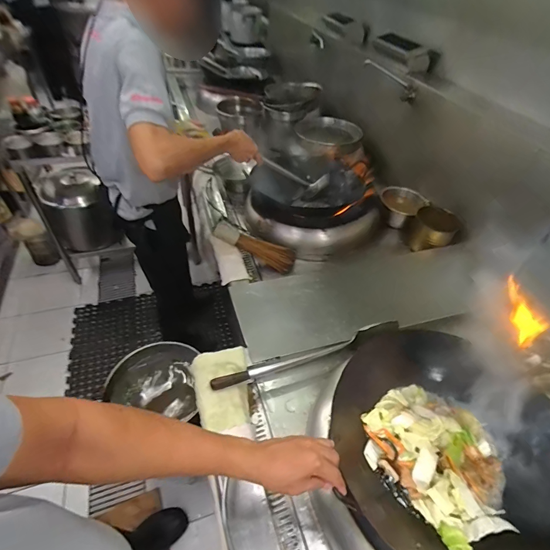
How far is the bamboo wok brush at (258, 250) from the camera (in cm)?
116.1
